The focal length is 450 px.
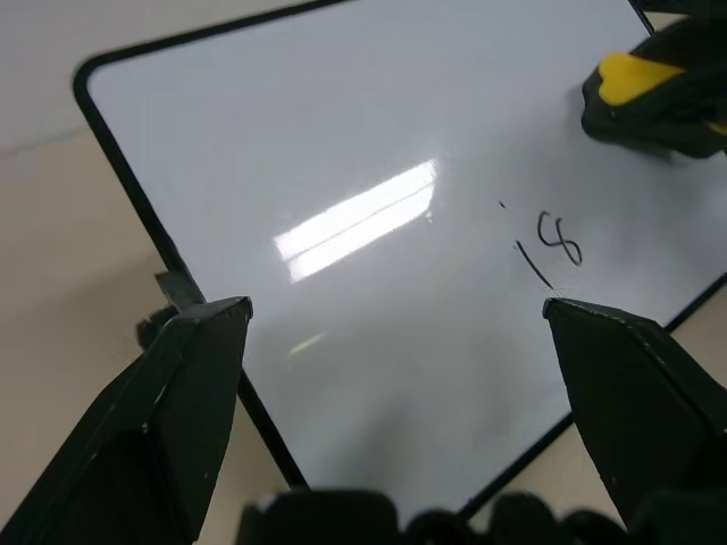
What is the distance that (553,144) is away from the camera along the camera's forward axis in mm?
208

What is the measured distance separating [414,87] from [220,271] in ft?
0.365

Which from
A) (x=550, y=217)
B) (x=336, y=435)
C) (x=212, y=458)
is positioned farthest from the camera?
(x=550, y=217)

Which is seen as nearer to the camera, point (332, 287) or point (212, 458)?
point (212, 458)

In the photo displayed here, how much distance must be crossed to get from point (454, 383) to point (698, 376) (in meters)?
0.099

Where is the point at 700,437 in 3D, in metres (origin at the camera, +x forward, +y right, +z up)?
(0.060, 0.046, -0.022)

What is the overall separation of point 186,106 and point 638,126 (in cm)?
18.3

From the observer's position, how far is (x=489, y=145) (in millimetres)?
194

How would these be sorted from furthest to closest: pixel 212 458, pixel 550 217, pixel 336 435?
1. pixel 550 217
2. pixel 336 435
3. pixel 212 458

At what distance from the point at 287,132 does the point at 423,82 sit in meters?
0.066

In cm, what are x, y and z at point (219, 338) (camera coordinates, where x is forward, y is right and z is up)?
(8.4, -2.7, -1.2)

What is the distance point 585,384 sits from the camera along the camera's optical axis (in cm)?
8.9

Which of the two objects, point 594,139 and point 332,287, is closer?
point 332,287

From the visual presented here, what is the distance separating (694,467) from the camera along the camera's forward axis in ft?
0.202

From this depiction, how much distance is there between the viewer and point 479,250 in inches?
7.08

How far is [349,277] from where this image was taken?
158mm

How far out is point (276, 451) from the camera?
136 millimetres

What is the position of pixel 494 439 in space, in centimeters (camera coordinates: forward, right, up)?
(15.9, 4.7, -5.9)

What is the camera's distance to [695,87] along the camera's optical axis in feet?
0.558

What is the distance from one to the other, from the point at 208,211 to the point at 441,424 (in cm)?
10.6

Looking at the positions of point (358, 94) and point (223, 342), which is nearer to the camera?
point (223, 342)

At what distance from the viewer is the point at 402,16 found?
0.192 metres
